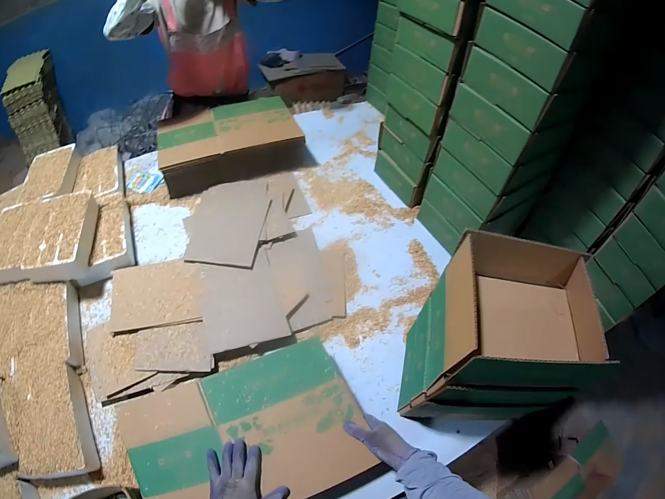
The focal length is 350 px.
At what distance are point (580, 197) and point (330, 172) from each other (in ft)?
2.40

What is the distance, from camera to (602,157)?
1.935ft

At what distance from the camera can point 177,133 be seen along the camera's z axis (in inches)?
37.65

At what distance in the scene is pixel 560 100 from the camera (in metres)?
0.48

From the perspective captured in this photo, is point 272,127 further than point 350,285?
Yes

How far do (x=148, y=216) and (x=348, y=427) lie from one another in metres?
0.78

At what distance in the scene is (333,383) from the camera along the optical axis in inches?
23.73

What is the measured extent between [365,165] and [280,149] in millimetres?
286

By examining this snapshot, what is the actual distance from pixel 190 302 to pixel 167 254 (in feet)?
0.65

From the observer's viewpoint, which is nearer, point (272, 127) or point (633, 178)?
point (633, 178)

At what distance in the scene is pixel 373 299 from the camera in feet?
2.68

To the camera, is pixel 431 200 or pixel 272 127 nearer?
pixel 431 200

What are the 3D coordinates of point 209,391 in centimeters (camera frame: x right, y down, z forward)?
(-22.0, 26.0, 56.9)

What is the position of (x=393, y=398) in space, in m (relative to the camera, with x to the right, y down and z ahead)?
(0.125, 0.310, 0.672)

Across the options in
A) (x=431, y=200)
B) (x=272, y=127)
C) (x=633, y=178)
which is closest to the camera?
(x=633, y=178)

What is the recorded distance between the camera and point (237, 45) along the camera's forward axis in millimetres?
970

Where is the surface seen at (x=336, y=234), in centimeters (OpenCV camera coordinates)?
(1.0, -4.0, 92.1)

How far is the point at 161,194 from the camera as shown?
0.97m

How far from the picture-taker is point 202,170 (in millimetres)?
910

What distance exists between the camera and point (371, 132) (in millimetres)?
1201

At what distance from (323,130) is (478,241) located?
871 millimetres

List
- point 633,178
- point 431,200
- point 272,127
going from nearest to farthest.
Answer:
point 633,178 < point 431,200 < point 272,127

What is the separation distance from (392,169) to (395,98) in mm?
217
